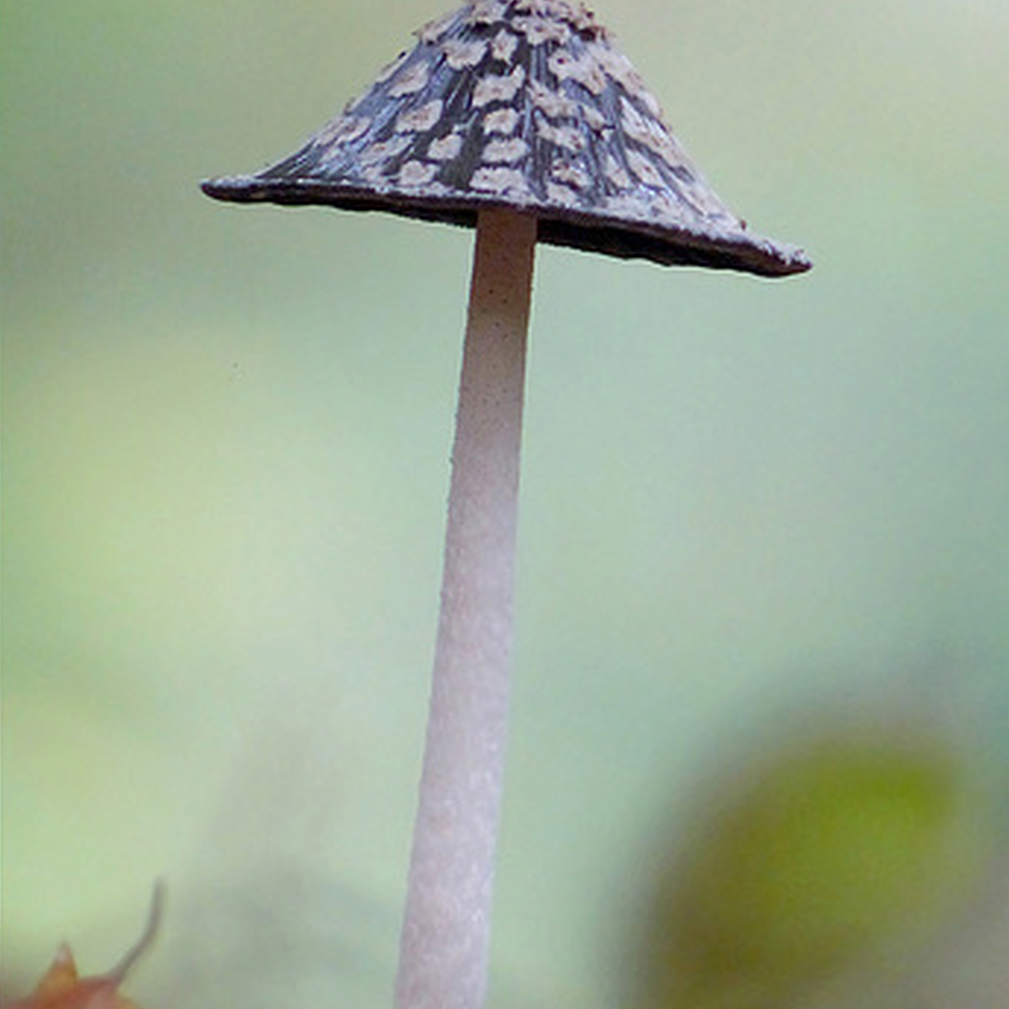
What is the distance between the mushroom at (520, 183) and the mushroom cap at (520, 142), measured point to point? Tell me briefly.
Roughly 0.007 meters.
